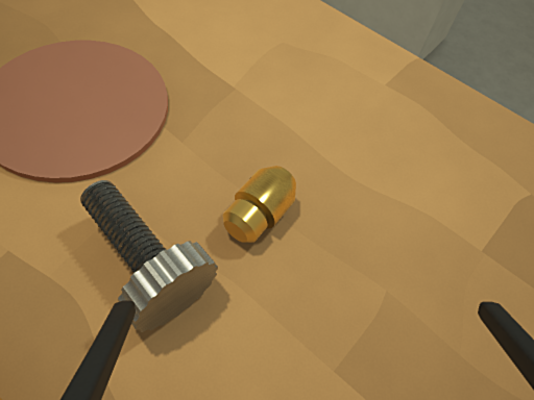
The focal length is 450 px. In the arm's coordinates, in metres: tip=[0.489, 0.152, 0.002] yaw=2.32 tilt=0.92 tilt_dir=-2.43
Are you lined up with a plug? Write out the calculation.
Plug: at (260, 203)
Where the gripper would land if lowered straight down: (278, 368)
Offset right in the image ≈ -0.008 m
Offset up in the image ≈ 0.065 m
Image right, in the arm's axes = (cos(yaw), sin(yaw)) = (cos(2.32), sin(2.32)) = (-0.681, 0.732)
Image up, in the arm's axes = (-sin(yaw), cos(yaw)) = (-0.732, -0.681)
Move = offset right × image right + offset up × image up = -0.008 × (-0.681, 0.732) + 0.065 × (-0.732, -0.681) = (-0.042, -0.050) m
Goal = tip + move = (0.489, 0.152) + (-0.042, -0.050) = (0.447, 0.102) m
Length of the move = √((-0.042)² + (-0.050)²) = 0.065 m
Lined up (within 0.02 m)? 0.065 ≥ 0.02, so no
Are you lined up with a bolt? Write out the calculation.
Bolt: at (159, 276)
Where the gripper would land if lowered straight down: (278, 368)
Offset right in the image ≈ -0.045 m
Offset up in the image ≈ 0.023 m
Image right, in the arm's axes = (cos(yaw), sin(yaw)) = (cos(2.32), sin(2.32)) = (-0.681, 0.732)
Image up, in the arm's axes = (-sin(yaw), cos(yaw)) = (-0.732, -0.681)
Move = offset right × image right + offset up × image up = -0.045 × (-0.681, 0.732) + 0.023 × (-0.732, -0.681) = (0.014, -0.049) m
Goal = tip + move = (0.489, 0.152) + (0.014, -0.049) = (0.503, 0.103) m
Length of the move = √(0.014² + (-0.049)²) = 0.051 m
Lined up (within 0.02 m)? 0.051 ≥ 0.02, so no
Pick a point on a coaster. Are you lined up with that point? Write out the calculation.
Coaster: at (78, 110)
Where the gripper would land if lowered straight down: (278, 368)
Offset right in the image ≈ -0.102 m
Offset up in the image ≈ 0.128 m
Image right, in the arm's axes = (cos(yaw), sin(yaw)) = (cos(2.32), sin(2.32)) = (-0.681, 0.732)
Image up, in the arm's axes = (-sin(yaw), cos(yaw)) = (-0.732, -0.681)
Move = offset right × image right + offset up × image up = -0.102 × (-0.681, 0.732) + 0.128 × (-0.732, -0.681) = (-0.024, -0.162) m
Goal = tip + move = (0.489, 0.152) + (-0.024, -0.162) = (0.465, -0.010) m
Length of the move = √((-0.024)² + (-0.162)²) = 0.164 m
Lined up (within 0.02 m)? 0.164 ≥ 0.02, so no
